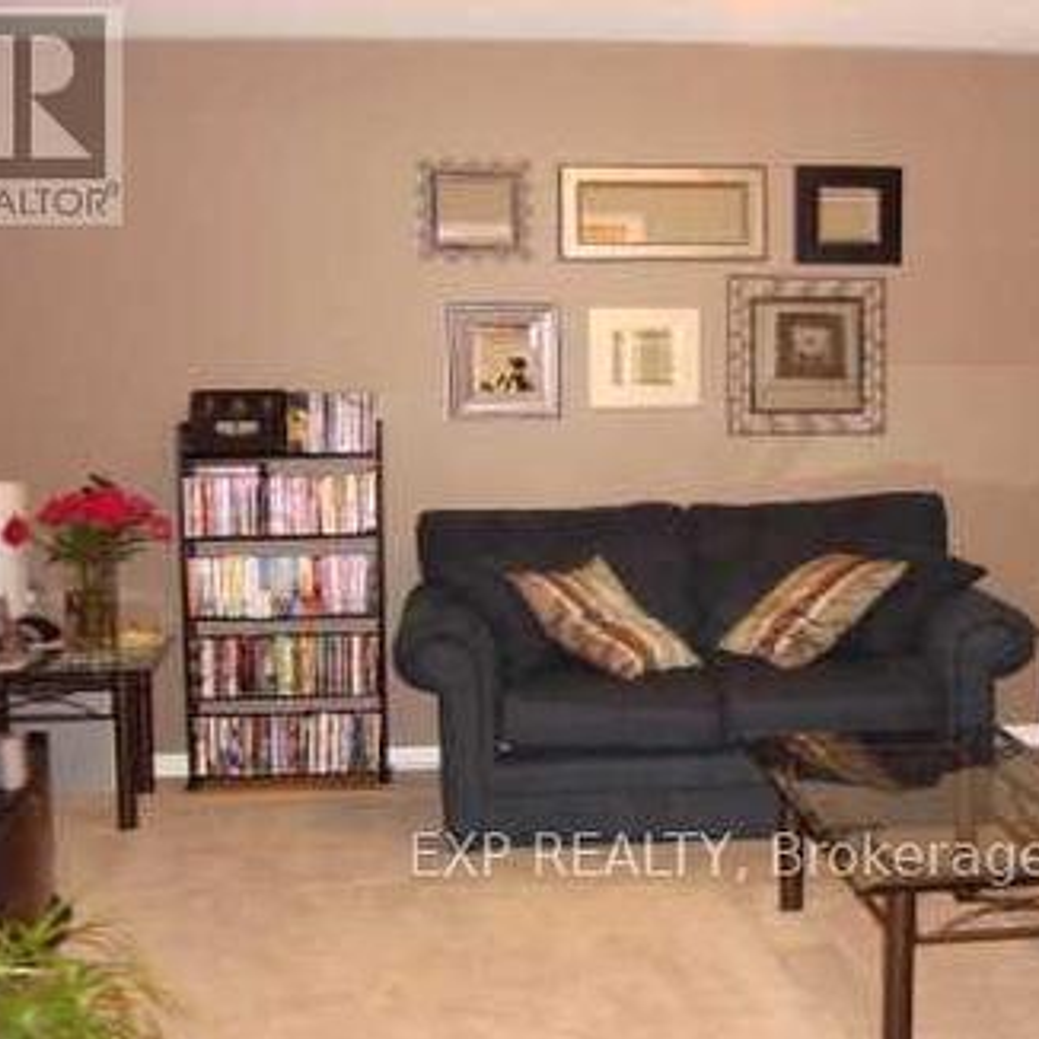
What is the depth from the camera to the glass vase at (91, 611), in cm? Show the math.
Edge pixels: (93, 562), (92, 651)
Real span across the line of sight ≈ 27.5 cm
Apparent span = √((93 − 92)² + (651 − 562)²) = 89 px
Focal length ≈ 1760 px
Distance = focal length × real span ÷ apparent span = 1760 × 27.5 ÷ 89 = 543.8 cm
